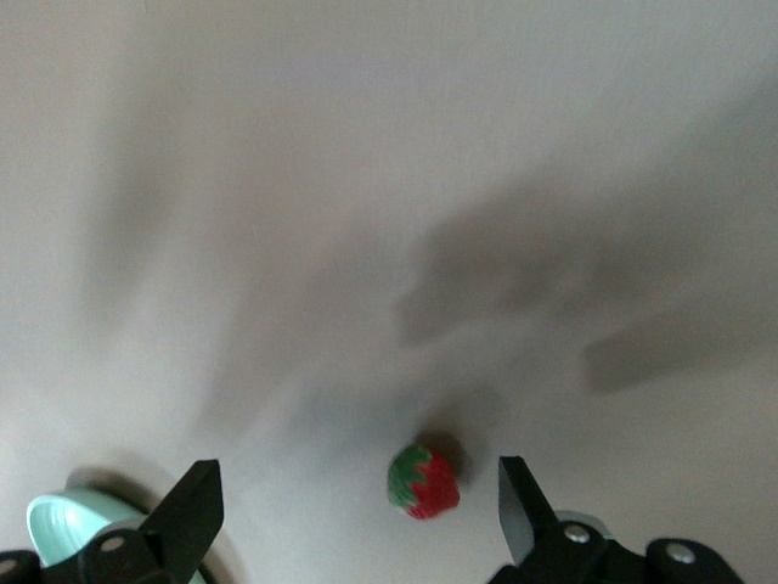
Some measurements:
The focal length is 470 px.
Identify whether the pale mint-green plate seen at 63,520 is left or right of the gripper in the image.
Left.
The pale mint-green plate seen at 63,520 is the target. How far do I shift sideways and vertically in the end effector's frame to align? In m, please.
Left 0.253 m, then down 0.147 m.
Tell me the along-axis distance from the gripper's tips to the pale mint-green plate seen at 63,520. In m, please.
About 0.200 m.
